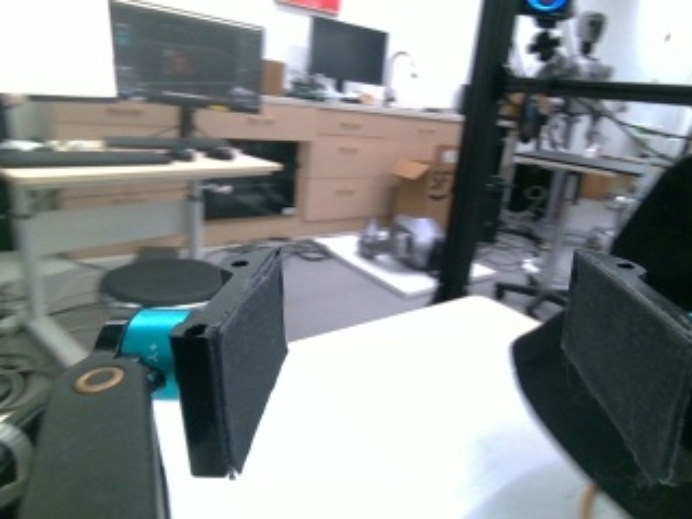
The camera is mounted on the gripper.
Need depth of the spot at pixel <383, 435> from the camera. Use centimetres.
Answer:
40.5
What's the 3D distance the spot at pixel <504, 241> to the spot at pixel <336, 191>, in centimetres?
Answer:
137.5
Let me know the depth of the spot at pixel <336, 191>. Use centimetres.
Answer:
315.9
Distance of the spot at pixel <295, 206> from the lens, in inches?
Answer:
121.2
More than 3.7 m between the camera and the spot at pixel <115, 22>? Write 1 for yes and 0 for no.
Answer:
0
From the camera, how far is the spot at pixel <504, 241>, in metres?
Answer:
3.534
